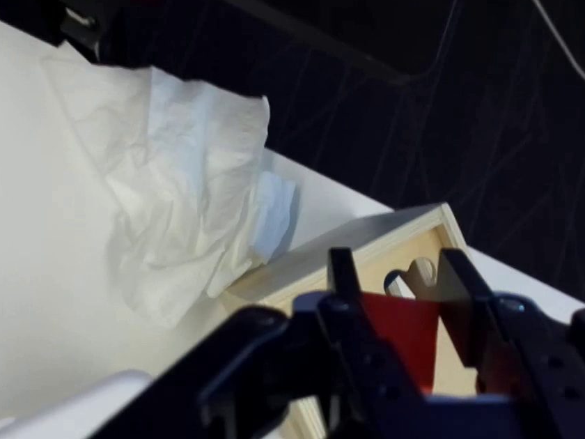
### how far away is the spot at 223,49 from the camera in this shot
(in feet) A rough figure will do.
4 feet

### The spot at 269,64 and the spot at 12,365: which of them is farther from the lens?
the spot at 269,64

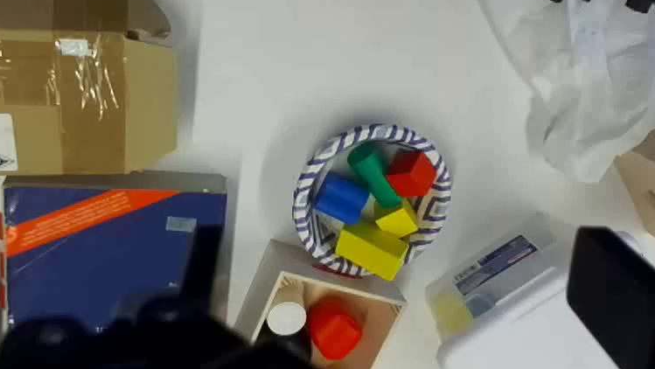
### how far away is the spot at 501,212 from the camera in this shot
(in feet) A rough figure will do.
2 feet

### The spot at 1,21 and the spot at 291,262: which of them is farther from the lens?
the spot at 291,262

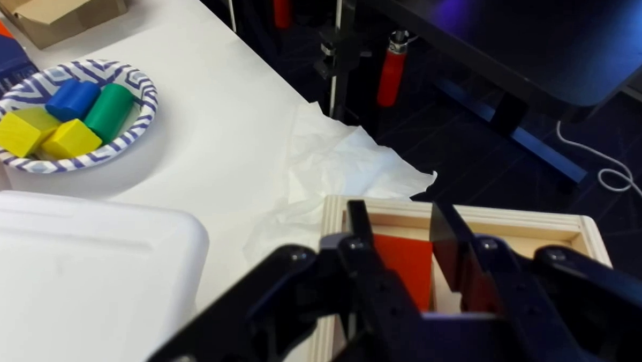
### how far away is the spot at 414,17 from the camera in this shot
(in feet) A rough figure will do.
1 foot

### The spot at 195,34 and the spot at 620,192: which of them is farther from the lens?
the spot at 620,192

